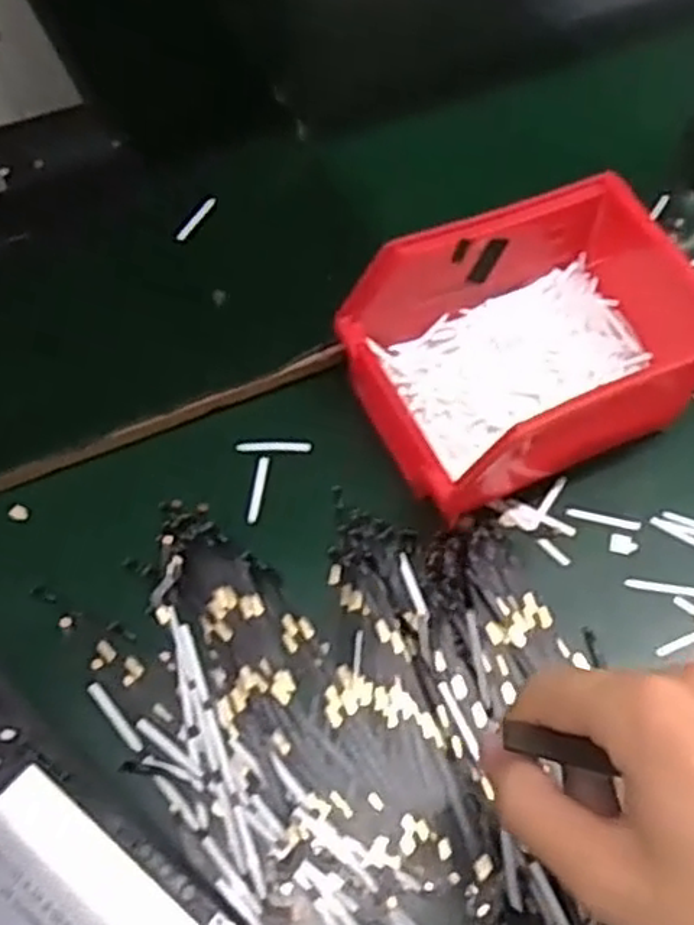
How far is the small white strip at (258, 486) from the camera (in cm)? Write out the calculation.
Edge pixels: (264, 455), (251, 525)
Physical size ≈ 3.1 cm
Size in pixels = √((264 - 251)² + (525 - 455)²) = 71 px
Focal length ≈ 890 px
Depth = focal length · physical size / size in pixels = 890 · 3.1 / 71 = 38.9 cm
